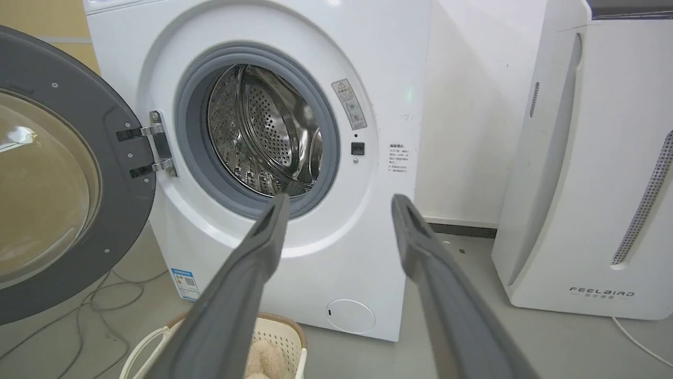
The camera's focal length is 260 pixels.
The real-world distance between the spot at pixel <559, 292> and the spot at pixel <140, 110> is approximately 1032 millimetres.
The real-world distance between the spot at pixel <175, 50> and the spot at pixel <427, 187> is approximately 833 millimetres.
The real-world distance between the spot at pixel <343, 154> and the spot at pixel <460, 129> is approximately 574 millimetres.
The camera depth at the spot at pixel <559, 292> is 620 millimetres.
